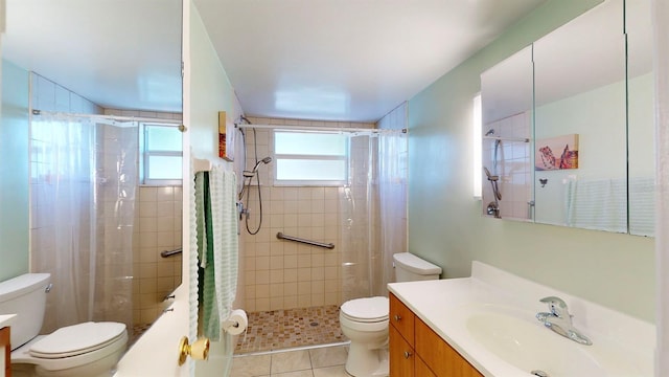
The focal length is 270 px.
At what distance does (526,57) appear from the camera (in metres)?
1.25

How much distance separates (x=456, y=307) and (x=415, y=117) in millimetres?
1653

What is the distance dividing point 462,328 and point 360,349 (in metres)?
1.18

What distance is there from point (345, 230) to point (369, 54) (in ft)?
5.23

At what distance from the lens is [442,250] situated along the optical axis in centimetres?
199

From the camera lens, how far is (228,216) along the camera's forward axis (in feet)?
4.72

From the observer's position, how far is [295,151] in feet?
10.4

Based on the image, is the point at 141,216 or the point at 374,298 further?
the point at 374,298

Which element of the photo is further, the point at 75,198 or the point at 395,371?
the point at 395,371

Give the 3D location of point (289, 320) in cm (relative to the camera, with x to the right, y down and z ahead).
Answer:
(-48, 140, 284)

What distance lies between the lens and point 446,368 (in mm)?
1036

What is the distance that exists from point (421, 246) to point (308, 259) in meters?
1.38

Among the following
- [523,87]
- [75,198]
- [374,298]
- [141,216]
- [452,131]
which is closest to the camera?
[75,198]

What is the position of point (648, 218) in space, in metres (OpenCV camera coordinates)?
(0.98, 0.09, 0.84)

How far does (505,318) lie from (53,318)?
1488 mm

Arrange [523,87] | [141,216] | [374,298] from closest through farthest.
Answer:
[141,216]
[523,87]
[374,298]

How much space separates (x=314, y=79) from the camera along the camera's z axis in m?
2.01

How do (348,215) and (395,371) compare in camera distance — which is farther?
(348,215)

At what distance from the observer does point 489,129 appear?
1.47 meters

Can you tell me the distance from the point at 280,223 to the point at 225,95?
5.21 feet

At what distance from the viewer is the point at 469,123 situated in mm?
1726

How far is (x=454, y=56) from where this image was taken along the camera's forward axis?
65.6 inches

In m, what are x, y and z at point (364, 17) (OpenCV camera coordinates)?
(0.14, -0.82, 1.30)
